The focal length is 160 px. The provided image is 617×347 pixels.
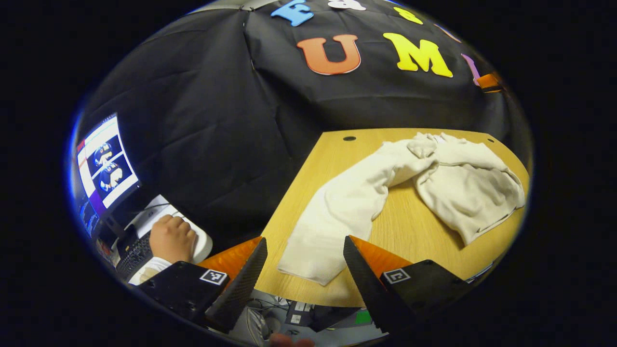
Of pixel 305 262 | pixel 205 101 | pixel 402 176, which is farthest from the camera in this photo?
pixel 205 101

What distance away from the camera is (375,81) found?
541 millimetres

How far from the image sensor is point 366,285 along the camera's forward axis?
71 millimetres

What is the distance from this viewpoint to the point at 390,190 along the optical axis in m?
0.276

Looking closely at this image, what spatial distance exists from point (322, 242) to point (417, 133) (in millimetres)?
578

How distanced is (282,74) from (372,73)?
1.443 feet

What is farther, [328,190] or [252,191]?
[252,191]

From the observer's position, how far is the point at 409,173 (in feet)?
0.802

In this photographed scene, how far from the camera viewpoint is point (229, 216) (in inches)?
27.10

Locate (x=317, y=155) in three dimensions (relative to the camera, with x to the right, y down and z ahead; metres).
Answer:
(0.031, -0.075, 0.498)

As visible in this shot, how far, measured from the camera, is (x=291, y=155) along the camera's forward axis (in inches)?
33.69

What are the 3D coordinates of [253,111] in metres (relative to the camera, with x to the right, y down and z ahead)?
(-0.263, -0.356, 0.648)

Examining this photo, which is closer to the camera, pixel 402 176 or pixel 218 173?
pixel 402 176

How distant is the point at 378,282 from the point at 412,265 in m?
0.026

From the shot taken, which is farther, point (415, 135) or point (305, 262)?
point (415, 135)

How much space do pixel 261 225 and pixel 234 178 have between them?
35.8 cm

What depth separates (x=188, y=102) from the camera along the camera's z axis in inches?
16.83

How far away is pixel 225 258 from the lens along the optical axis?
90mm

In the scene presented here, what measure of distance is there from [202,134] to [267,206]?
0.539 m

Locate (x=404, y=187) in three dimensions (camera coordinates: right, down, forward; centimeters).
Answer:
(19.7, 2.6, 27.1)

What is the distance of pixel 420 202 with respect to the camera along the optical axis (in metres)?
0.224

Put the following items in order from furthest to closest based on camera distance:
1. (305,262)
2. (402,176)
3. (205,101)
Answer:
1. (205,101)
2. (402,176)
3. (305,262)

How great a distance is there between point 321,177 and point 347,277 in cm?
26.9
